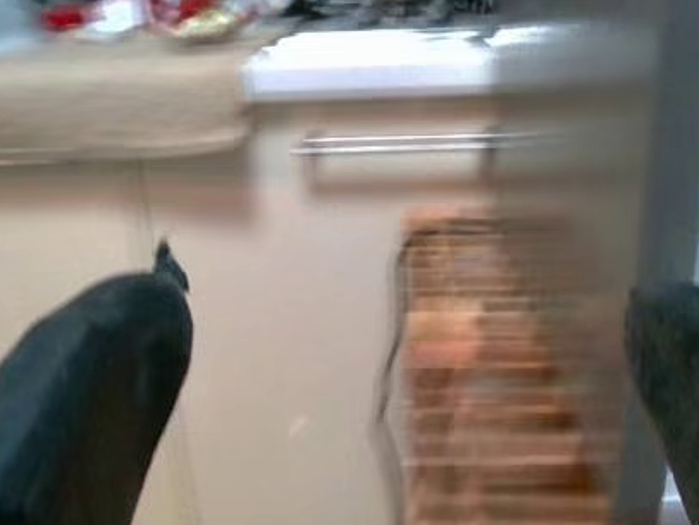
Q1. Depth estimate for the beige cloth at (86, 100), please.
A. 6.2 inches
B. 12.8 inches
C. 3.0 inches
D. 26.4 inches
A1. D

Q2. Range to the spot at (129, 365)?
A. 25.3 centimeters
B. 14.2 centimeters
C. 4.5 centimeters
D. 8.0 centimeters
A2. D

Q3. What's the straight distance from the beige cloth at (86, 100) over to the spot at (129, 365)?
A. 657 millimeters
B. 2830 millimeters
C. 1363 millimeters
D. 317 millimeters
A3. A

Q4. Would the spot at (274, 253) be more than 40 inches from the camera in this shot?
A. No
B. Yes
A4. A

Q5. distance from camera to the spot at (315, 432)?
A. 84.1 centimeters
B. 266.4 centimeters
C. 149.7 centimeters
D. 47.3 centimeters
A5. A

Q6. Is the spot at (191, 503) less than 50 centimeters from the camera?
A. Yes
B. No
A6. B

